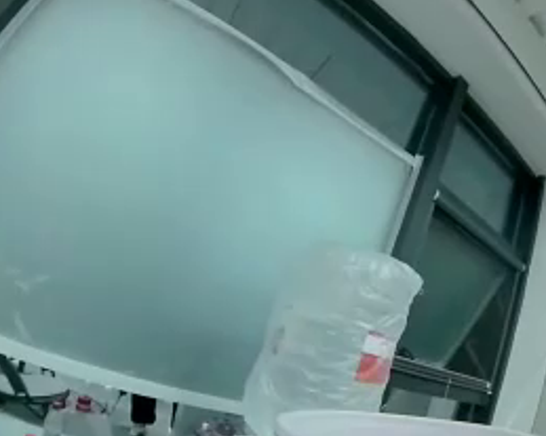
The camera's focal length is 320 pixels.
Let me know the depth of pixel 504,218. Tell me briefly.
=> Approximately 170.5 cm.
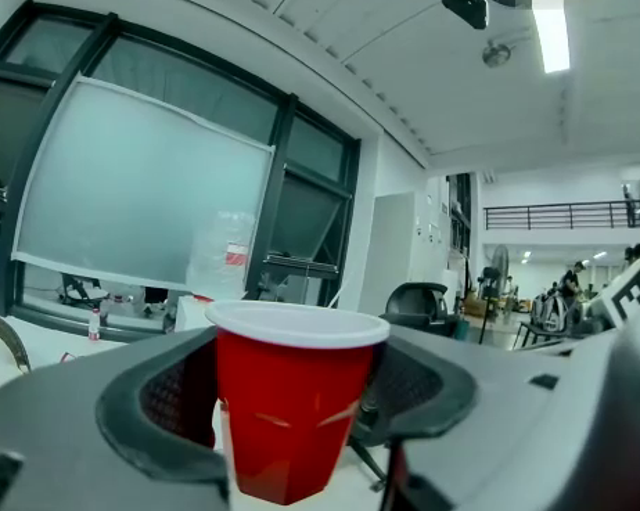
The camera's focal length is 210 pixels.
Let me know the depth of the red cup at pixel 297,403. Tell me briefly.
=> Approximately 6.3 cm.
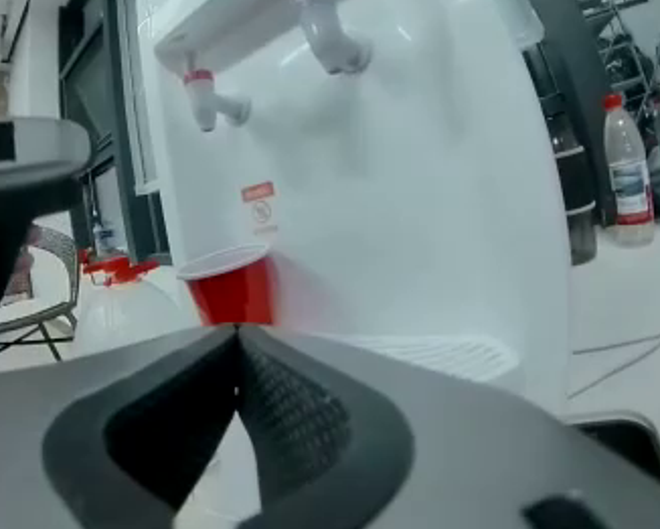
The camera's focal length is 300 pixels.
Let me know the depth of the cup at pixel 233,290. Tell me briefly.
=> Approximately 22.4 cm.
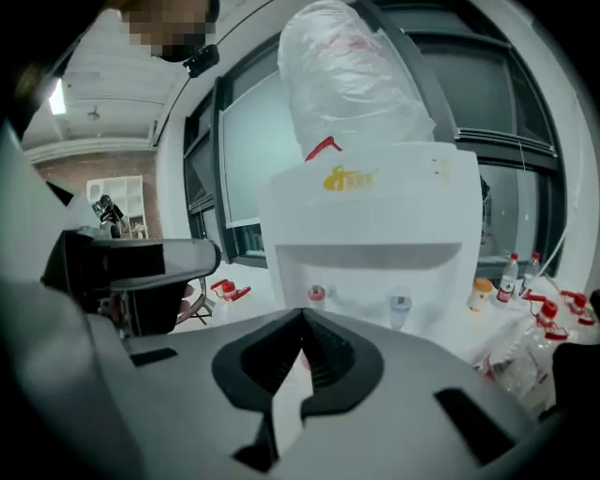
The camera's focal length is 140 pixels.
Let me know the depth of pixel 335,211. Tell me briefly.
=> Approximately 16.1 cm.
